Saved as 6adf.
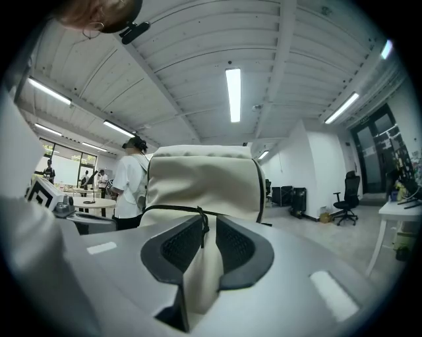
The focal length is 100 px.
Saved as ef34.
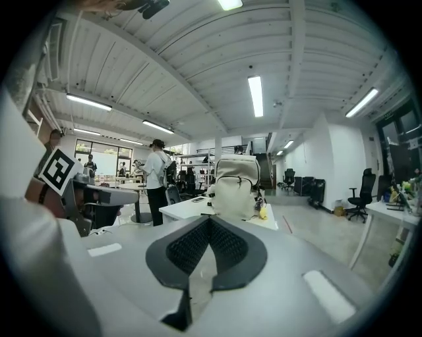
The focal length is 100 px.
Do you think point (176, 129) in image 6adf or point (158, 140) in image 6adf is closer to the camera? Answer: point (176, 129) in image 6adf
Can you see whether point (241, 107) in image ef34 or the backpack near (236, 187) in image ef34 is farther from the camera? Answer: point (241, 107) in image ef34
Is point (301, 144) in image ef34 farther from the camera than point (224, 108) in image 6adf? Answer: yes
